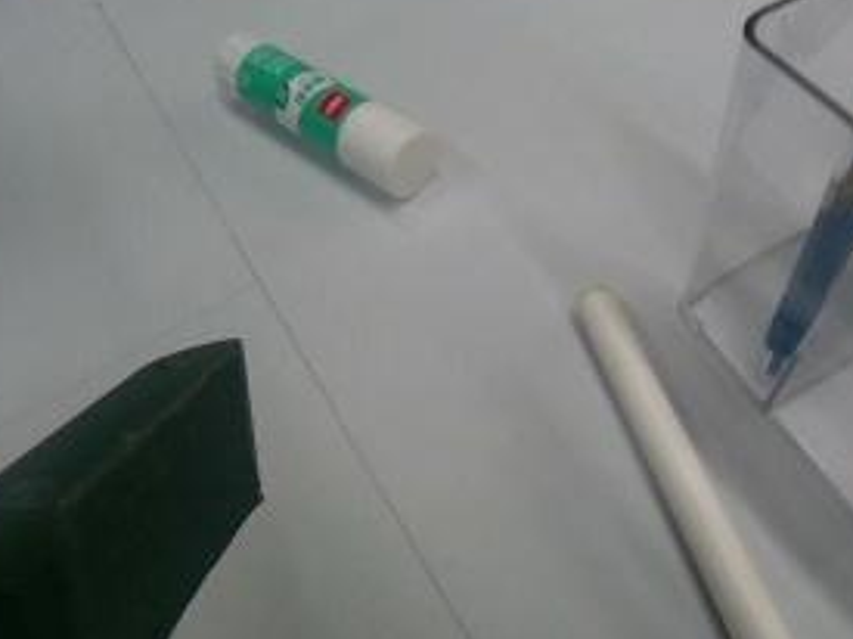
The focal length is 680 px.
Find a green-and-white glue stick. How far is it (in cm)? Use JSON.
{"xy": [376, 141], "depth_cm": 22.7}
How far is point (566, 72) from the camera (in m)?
0.27
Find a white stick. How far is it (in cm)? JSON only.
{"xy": [752, 618], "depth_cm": 15.9}
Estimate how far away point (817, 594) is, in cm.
16.9
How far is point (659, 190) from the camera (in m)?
0.23
